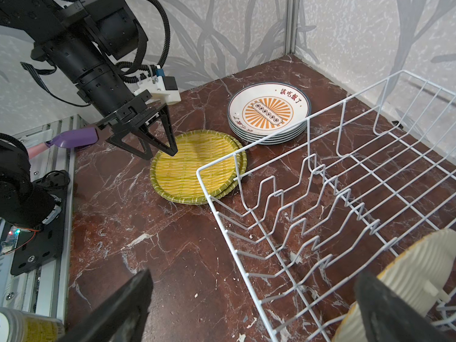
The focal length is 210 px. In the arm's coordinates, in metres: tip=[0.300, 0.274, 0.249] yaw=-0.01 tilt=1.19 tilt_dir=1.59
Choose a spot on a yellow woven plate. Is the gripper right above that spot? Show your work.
Yellow woven plate: pixel (202, 146)
Where the gripper would land: (263, 330)
Gap right in the image ≈ -0.129 m
Gap up in the image ≈ 0.301 m
Image right, in the arm's axes = (cos(yaw), sin(yaw)) = (cos(-0.01), sin(-0.01)) = (1.000, -0.010)
Image up, in the arm's axes = (-sin(yaw), cos(yaw)) = (0.010, 1.000)
Move = gap right × image right + gap up × image up = -0.129 × (1.000, -0.010) + 0.301 × (0.010, 1.000) = (-0.126, 0.302) m
Target = tip + move = (0.300, 0.274) + (-0.126, 0.302) = (0.174, 0.576) m
Length of the move = √((-0.126)² + 0.302²) = 0.327 m
Lined up (within 0.02 m)? 0.327 ≥ 0.02, so no
